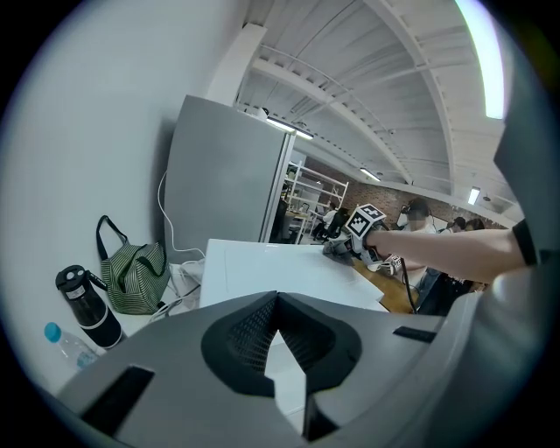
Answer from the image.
Is it point column 328, row 174 or point column 370, row 260 that's farther from the camera? point column 328, row 174
Tell me the distance between point column 283, row 163 and point column 360, row 119. roughly 8.4 feet
Camera-to-point column 283, row 163 range? roughly 2.3 feet
Is point column 345, row 211 less than 7 feet from the camera? nope
I need the actual distance from point column 328, row 174 to point column 213, row 230, not the on-screen one. roughly 14.7 feet
How far back from the lens is point column 360, row 119? roughly 6.4 feet
